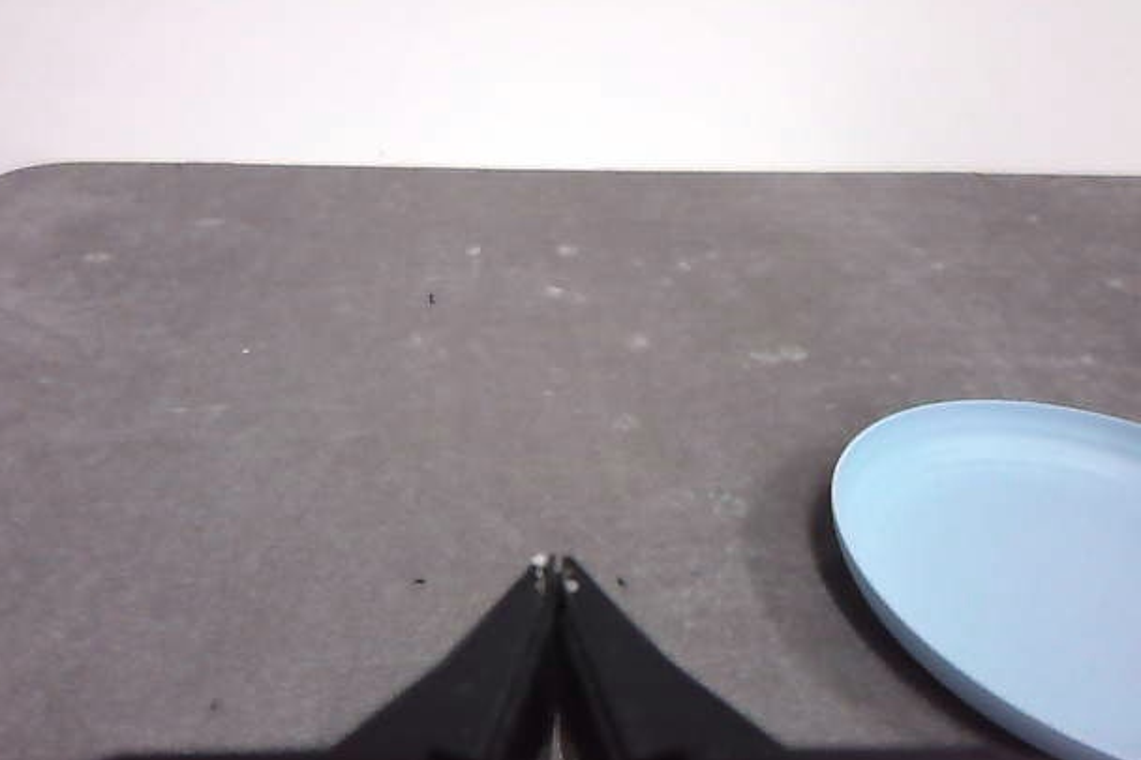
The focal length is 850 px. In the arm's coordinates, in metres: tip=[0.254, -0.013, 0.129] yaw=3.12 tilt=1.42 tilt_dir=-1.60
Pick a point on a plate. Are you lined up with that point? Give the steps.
Plate: pixel (988, 515)
Going straight down, the gripper lands: below the image
Offset right in the image ≈ 0.180 m
Offset up in the image ≈ 0.182 m
Image right, in the arm's axes = (cos(yaw), sin(yaw)) = (cos(3.12), sin(3.12)) = (-1.000, 0.022)
Image up, in the arm's axes = (-sin(yaw), cos(yaw)) = (-0.022, -1.000)
Move = offset right × image right + offset up × image up = 0.180 × (-1.000, 0.022) + 0.182 × (-0.022, -1.000) = (-0.184, -0.178) m
New position = tip + move = (0.254, -0.013) + (-0.184, -0.178) = (0.070, -0.191) m
Length of the move = √((-0.184)² + (-0.178)²) = 0.256 m
Lined up (within 0.02 m)? 0.256 ≥ 0.02, so no
